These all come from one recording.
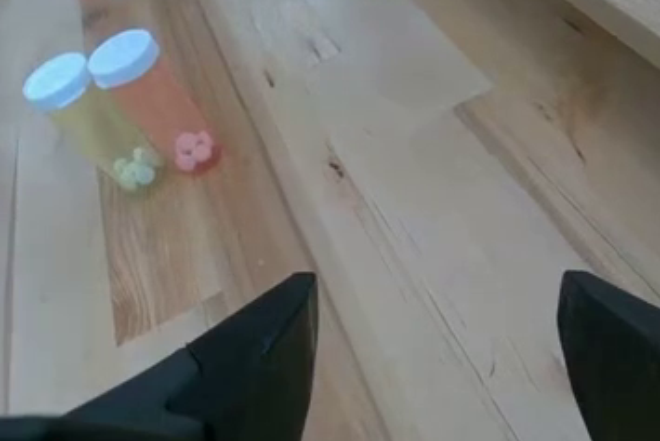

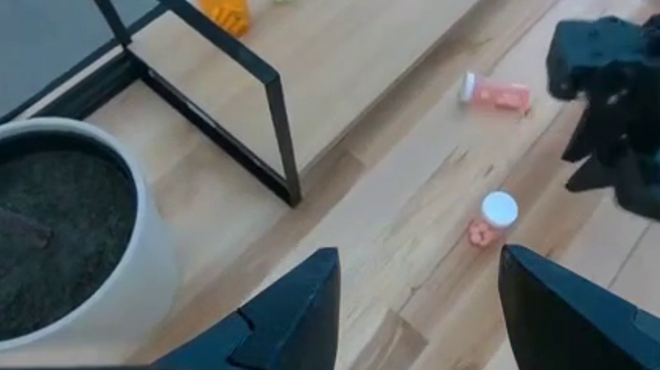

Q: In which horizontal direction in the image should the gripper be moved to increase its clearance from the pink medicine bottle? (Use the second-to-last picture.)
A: right
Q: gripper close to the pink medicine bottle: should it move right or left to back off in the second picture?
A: left
